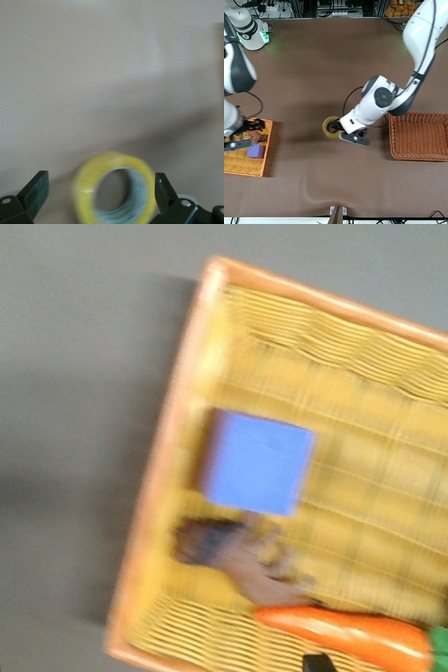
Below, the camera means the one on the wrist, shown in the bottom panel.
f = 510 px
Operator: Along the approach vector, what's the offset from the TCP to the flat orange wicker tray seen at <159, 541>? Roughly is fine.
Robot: 8in.
